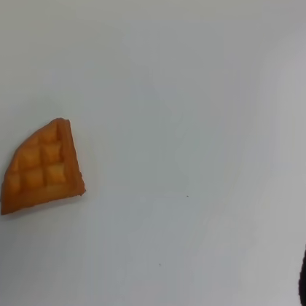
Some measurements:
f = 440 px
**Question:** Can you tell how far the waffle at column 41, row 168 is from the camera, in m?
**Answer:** 0.442 metres

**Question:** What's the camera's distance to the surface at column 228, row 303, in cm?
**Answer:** 43.1 centimetres

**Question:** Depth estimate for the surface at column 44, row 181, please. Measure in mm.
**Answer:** 438 millimetres

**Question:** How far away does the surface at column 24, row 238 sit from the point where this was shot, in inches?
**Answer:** 17.5 inches

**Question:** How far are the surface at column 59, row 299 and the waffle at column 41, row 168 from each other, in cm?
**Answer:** 12.8 centimetres

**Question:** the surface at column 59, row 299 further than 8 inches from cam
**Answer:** yep

